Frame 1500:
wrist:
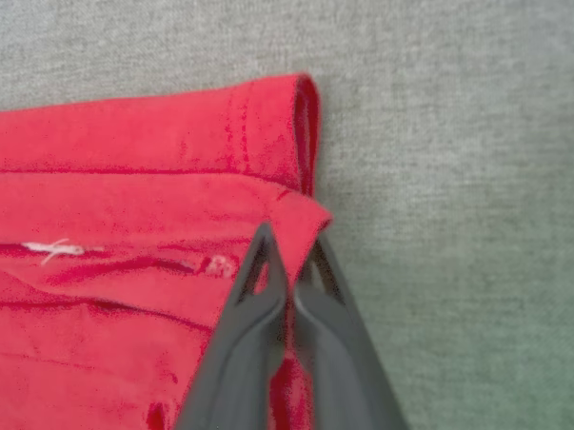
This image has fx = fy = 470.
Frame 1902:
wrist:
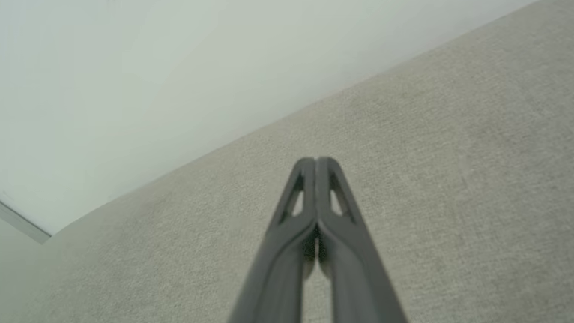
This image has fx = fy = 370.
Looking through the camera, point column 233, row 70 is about 657 mm away.
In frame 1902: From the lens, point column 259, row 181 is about 391 mm away.
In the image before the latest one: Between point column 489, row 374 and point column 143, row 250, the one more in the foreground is point column 489, row 374.
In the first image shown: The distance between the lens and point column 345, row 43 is 114 mm.
